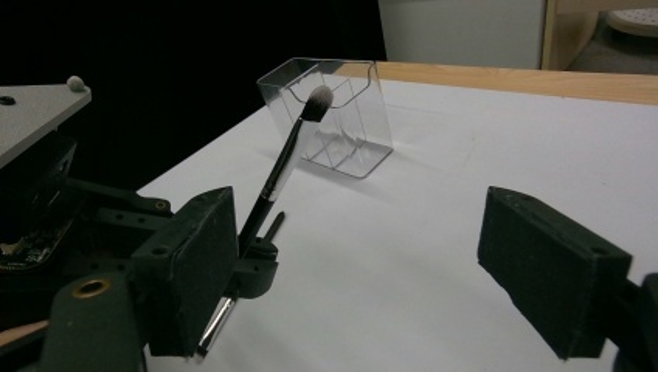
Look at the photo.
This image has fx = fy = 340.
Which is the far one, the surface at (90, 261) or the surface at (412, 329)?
surface at (412, 329)
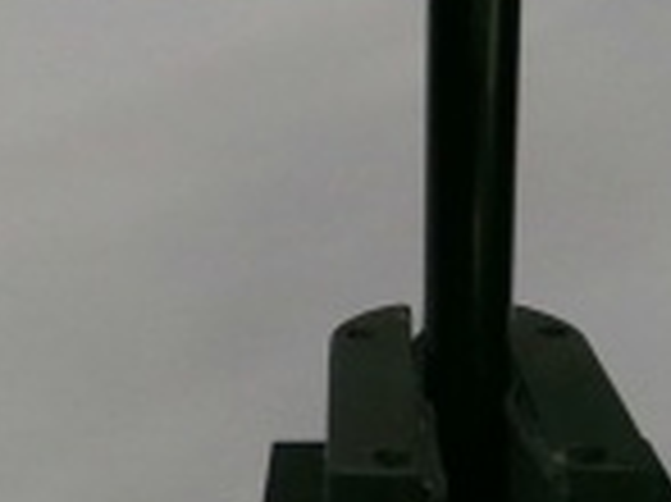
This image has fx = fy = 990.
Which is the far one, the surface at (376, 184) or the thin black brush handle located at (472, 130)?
surface at (376, 184)
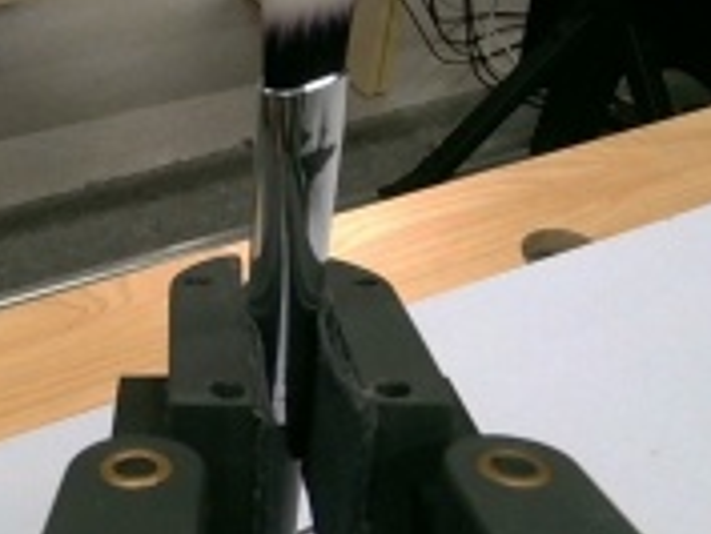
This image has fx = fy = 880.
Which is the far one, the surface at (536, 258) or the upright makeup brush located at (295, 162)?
surface at (536, 258)
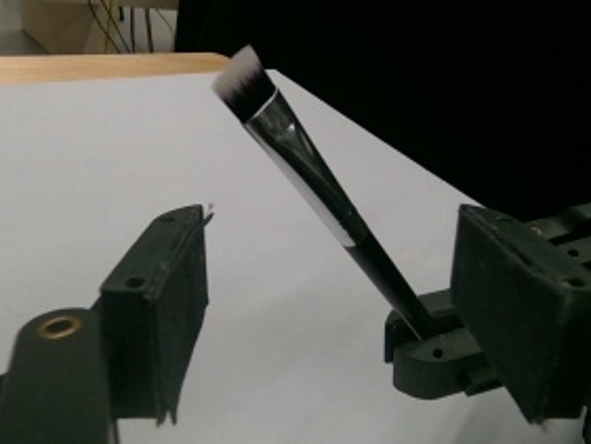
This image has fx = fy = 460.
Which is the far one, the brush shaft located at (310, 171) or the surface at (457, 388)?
surface at (457, 388)
